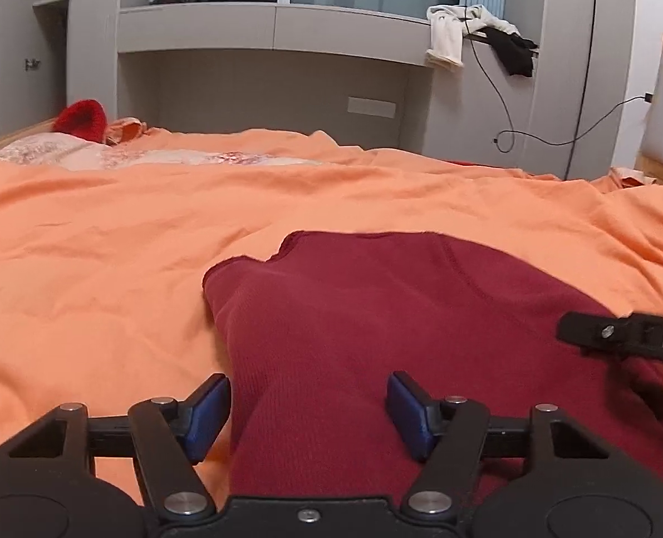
orange sheet pixel ... (26, 278)
pixel of the ledge ... (271, 25)
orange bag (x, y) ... no orange bag in view
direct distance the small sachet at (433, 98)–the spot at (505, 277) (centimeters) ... not visible
more remote of the spot at (188, 39) and the pale patterned cloth at (93, 156) ... spot at (188, 39)
dark red garment pixel ... (393, 322)
camera range to the spot at (132, 327) (centimeters) ... 25
